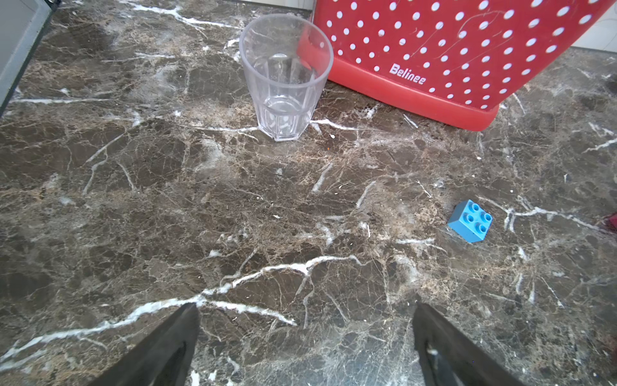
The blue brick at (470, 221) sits 232 mm from the gripper's fingertips.
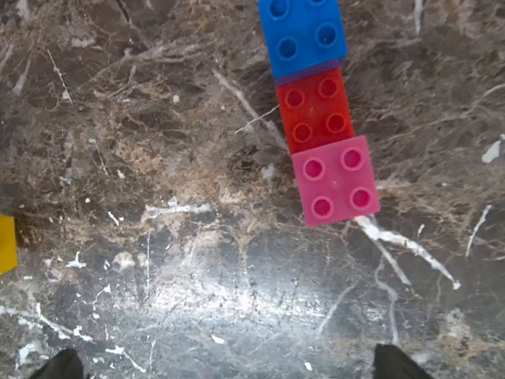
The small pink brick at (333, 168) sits 85 mm from the gripper's fingertips.
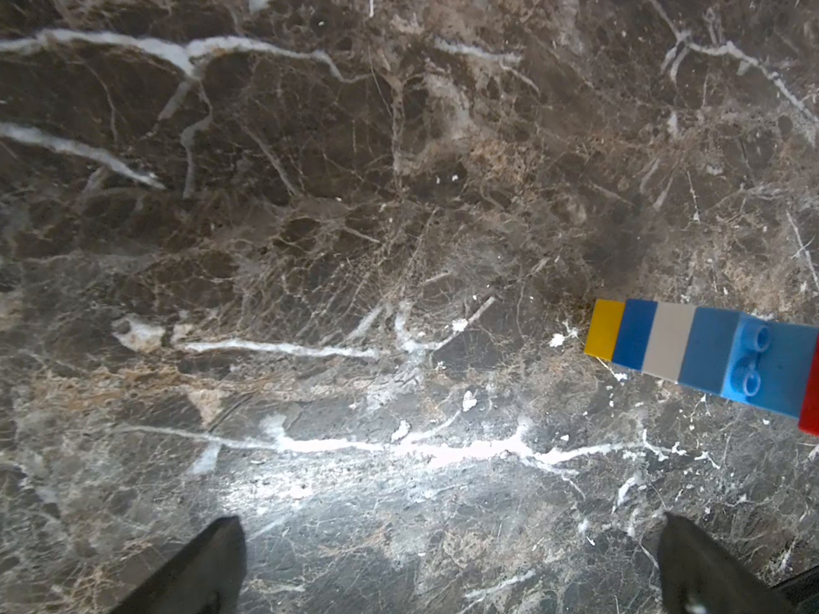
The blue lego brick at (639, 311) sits 150 mm from the gripper's fingertips.
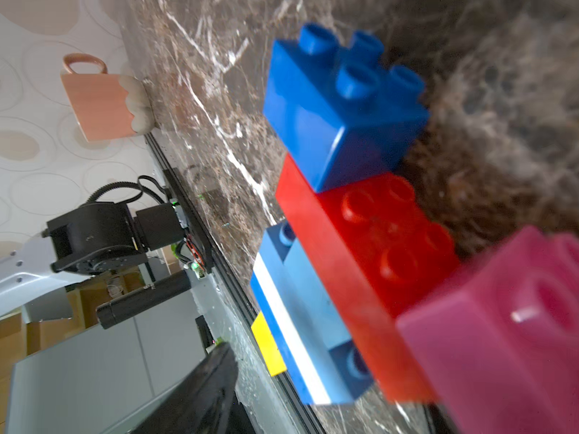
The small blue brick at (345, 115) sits 83 mm from the gripper's fingertips.
